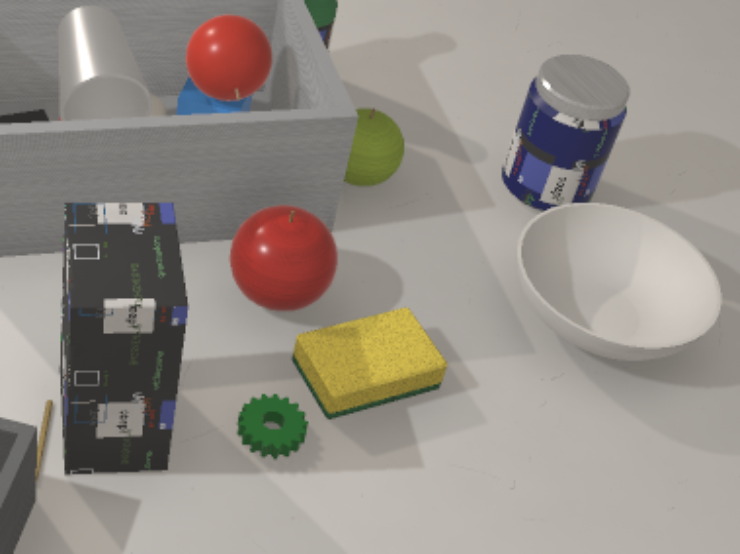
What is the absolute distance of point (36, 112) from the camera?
40.61 inches

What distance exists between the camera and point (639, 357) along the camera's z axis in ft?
3.125

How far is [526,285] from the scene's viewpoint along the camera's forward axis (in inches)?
38.08

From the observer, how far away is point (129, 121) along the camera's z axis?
90.1cm

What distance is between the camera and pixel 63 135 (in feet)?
2.895

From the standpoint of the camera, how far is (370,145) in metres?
1.042

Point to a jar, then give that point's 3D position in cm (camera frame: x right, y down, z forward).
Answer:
[565, 131], at (15.7, -11.8, 104.1)

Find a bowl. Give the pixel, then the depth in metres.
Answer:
[616, 281], 1.051 metres

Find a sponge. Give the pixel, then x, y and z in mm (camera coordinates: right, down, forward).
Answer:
[368,361], at (-2, 60, 904)
